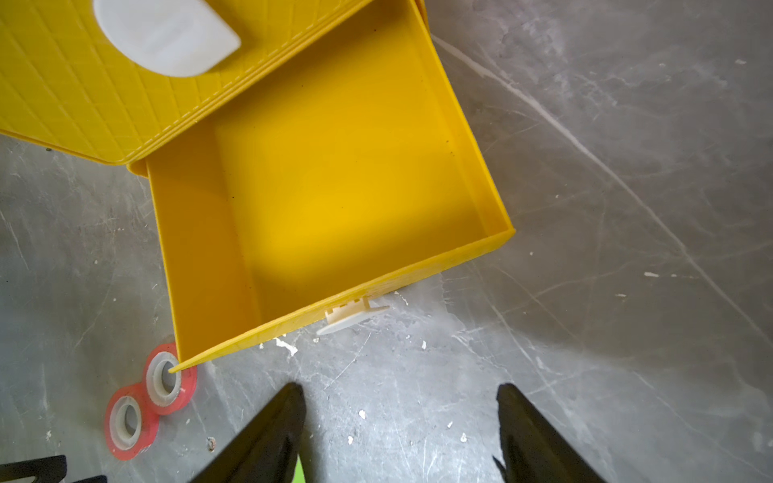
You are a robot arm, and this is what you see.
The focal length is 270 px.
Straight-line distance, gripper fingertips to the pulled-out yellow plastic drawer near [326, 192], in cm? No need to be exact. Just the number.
14

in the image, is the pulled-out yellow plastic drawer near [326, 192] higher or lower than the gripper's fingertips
higher

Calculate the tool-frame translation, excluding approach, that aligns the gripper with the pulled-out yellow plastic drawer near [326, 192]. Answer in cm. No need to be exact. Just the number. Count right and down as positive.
-5, -3

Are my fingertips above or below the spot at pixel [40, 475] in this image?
above

